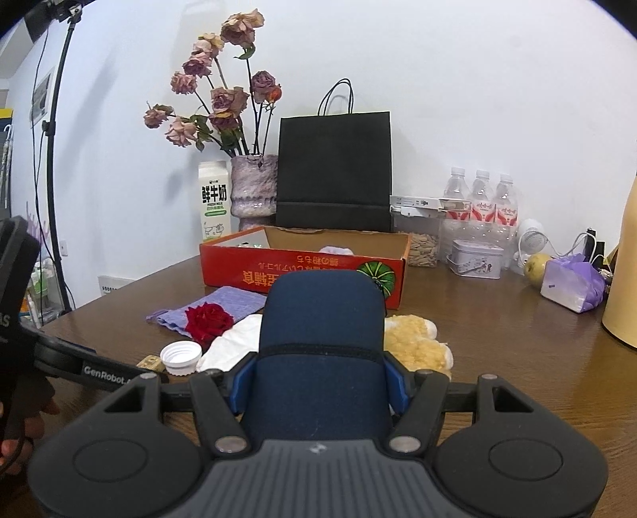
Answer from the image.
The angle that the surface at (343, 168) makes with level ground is 88°.
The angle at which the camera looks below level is 14°.
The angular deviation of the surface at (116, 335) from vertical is 90°.
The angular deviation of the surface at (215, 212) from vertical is 1°.
